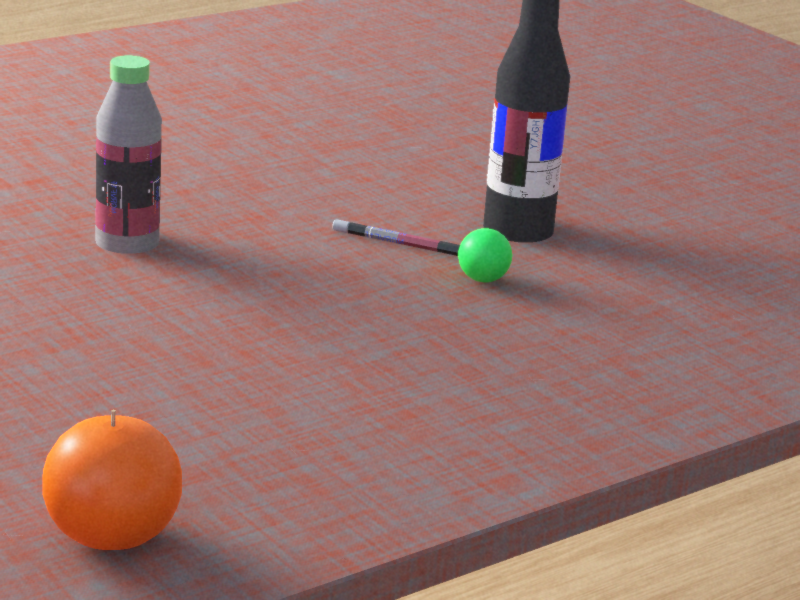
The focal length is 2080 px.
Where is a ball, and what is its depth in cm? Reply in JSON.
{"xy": [485, 255], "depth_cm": 163.2}
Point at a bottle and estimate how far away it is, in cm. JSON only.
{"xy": [128, 161], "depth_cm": 162.9}
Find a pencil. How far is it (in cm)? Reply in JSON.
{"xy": [396, 237], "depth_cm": 171.3}
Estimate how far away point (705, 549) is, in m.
2.667
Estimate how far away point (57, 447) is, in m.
1.241
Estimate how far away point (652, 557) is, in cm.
264.1
